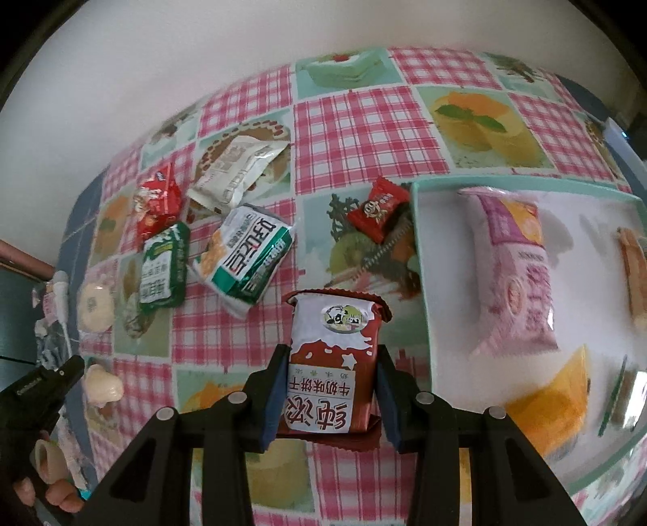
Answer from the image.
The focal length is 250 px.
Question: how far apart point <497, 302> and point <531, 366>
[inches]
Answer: ~2.6 in

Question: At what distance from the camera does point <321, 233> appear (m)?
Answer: ~0.171 m

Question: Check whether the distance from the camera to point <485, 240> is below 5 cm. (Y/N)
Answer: N

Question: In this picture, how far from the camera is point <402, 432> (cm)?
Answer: ~6.2 cm

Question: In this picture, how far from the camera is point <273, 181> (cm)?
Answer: ~19.1 cm

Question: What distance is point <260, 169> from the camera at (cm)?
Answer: ~19.1 cm

